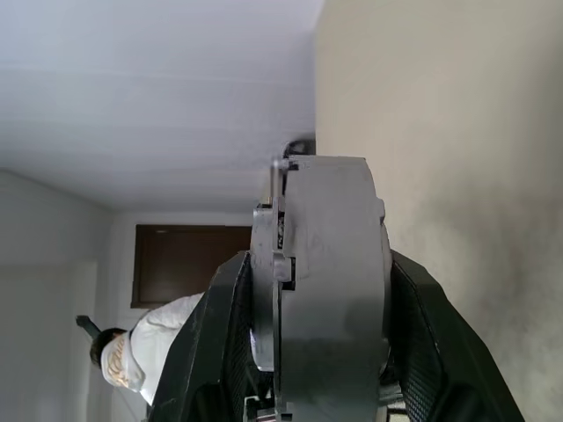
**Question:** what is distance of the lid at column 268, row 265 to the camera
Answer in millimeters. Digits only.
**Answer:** 81

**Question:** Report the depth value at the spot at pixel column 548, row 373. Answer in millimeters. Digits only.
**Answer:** 180

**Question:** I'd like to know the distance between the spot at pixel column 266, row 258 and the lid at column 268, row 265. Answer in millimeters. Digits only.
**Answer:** 2

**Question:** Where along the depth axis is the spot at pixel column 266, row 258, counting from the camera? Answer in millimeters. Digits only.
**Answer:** 82

